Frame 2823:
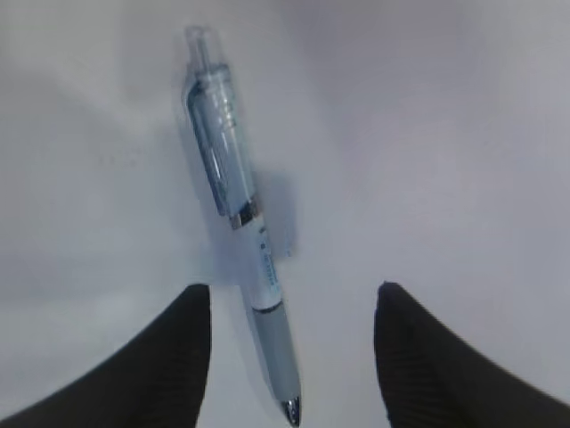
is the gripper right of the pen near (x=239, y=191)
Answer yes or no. Yes.
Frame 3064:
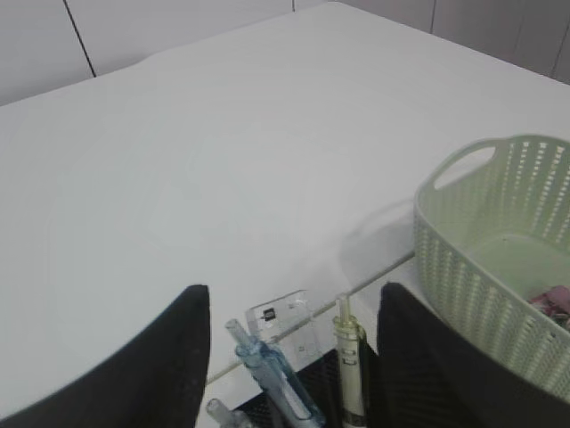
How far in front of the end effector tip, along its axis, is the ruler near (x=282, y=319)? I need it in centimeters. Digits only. 5.7
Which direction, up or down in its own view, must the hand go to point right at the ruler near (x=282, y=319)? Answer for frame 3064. down
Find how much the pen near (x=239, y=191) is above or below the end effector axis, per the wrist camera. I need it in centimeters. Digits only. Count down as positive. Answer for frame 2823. -2.5
